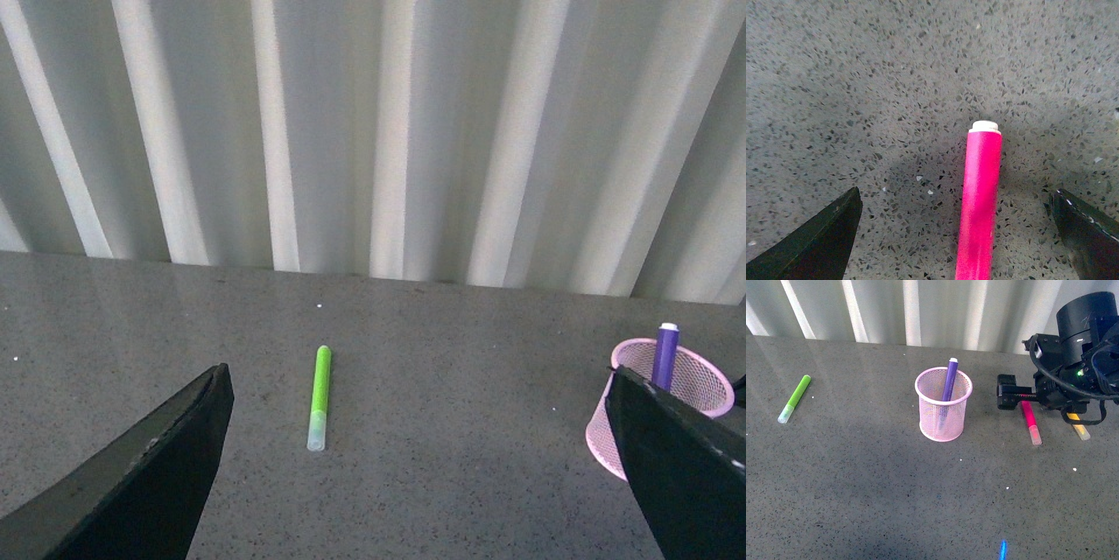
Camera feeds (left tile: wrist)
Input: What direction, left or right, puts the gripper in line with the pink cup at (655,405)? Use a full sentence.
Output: Aligning the TCP with the pink cup at (655,405) requires a shift to the right.
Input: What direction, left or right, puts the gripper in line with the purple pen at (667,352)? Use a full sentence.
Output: Aligning the TCP with the purple pen at (667,352) requires a shift to the right.
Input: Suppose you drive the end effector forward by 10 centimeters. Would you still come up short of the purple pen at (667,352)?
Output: Yep.
